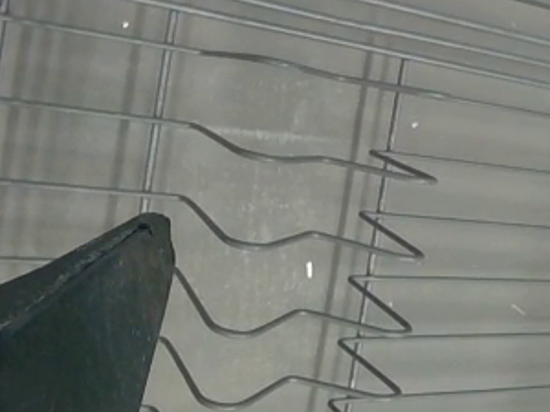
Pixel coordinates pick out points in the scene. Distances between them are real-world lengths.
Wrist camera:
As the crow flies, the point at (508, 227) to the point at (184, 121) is 7.6 in.
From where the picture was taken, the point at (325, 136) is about 13.6 in away.
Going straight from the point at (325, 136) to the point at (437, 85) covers 2.6 in.
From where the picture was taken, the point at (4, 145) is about 11.8 in away.
